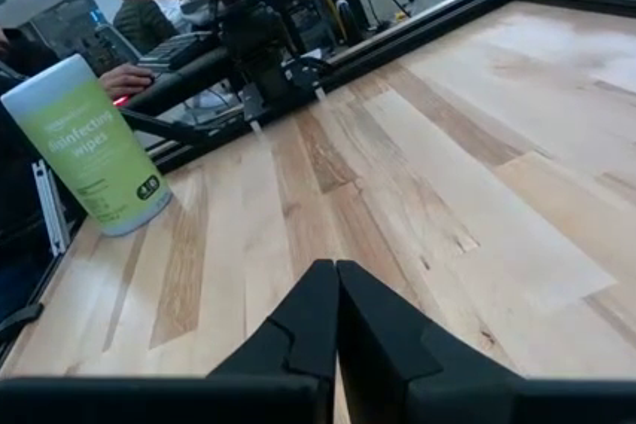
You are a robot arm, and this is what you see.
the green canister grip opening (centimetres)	10.3
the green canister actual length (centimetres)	20.9
